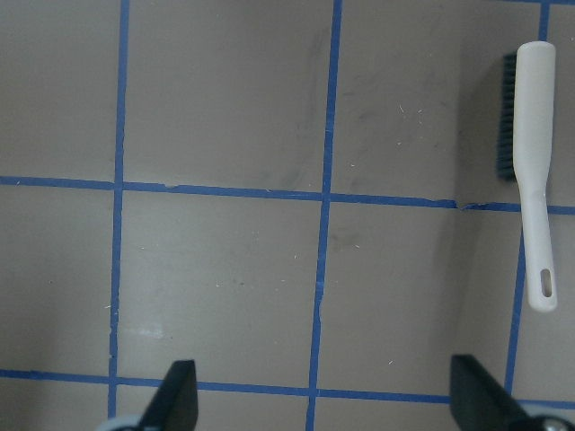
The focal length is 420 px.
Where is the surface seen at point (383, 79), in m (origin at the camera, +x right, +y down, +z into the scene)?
(0.108, -0.157, 0.476)

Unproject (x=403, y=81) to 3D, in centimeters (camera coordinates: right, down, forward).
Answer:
(13.1, -15.5, 47.6)

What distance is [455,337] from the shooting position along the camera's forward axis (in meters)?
0.501

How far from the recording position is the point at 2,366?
511mm

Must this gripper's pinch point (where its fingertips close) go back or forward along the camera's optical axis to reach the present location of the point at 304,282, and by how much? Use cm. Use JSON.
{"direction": "forward", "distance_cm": 33.7}

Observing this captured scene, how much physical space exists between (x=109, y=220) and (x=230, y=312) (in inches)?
7.13

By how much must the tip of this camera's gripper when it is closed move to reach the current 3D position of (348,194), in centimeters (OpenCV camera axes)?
(5.7, -8.4, 32.7)

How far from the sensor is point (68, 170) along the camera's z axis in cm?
48.9

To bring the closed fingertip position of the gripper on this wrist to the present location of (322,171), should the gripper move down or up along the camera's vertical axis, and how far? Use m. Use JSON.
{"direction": "up", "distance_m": 0.110}

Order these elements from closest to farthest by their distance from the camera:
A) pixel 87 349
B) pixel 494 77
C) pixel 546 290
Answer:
pixel 546 290, pixel 494 77, pixel 87 349

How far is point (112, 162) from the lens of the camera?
48.7cm

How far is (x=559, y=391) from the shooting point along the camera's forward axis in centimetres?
50.5

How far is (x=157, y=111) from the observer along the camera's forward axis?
0.482 meters

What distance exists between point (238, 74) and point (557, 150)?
14.89 inches

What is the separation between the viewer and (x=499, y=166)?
48.3cm

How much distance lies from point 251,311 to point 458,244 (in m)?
0.258

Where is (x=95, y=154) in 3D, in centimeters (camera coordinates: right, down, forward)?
(-22.6, -7.3, 48.7)

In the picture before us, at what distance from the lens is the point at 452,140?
48.1 centimetres

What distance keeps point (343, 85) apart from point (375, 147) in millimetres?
79

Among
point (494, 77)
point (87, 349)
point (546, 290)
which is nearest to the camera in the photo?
point (546, 290)

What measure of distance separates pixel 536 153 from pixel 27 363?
634 mm

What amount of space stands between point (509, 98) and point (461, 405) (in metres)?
0.439

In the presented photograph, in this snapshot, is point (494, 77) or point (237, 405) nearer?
point (494, 77)

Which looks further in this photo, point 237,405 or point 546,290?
point 237,405

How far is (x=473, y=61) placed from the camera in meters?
0.473

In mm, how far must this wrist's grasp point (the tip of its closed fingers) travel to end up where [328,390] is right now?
382
